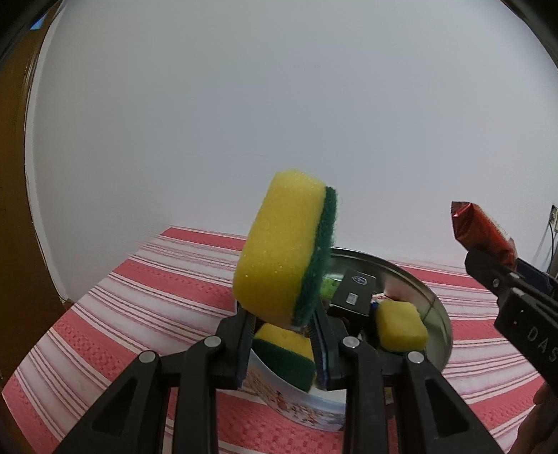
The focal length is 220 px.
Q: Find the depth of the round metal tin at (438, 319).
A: 20.0 centimetres
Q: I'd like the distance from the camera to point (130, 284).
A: 28.9 centimetres
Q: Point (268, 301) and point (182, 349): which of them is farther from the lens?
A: Point (182, 349)
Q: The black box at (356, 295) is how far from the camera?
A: 22.6 centimetres
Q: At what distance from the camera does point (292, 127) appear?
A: 37.9 centimetres
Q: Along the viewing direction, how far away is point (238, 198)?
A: 44.5 centimetres
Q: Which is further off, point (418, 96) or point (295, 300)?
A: Point (418, 96)
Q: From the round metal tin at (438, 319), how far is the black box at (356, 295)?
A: 11.7 centimetres
